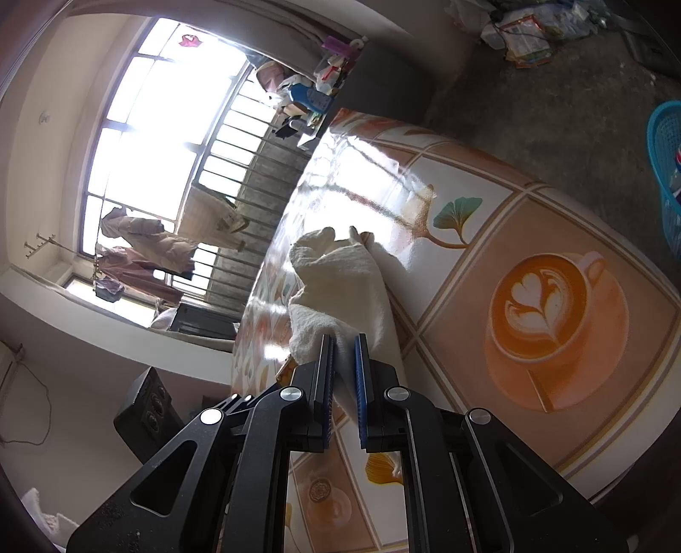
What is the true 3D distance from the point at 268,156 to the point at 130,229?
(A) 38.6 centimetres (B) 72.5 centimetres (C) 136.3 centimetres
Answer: (C)
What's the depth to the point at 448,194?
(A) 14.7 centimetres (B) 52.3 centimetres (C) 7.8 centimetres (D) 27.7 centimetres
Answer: (A)
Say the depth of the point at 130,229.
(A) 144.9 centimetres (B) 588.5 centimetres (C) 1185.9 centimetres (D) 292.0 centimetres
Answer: (A)
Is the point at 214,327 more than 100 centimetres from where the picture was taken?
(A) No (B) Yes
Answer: (B)
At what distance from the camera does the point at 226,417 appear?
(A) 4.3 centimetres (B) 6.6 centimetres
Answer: (B)
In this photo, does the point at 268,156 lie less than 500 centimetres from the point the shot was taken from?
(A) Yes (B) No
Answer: (A)
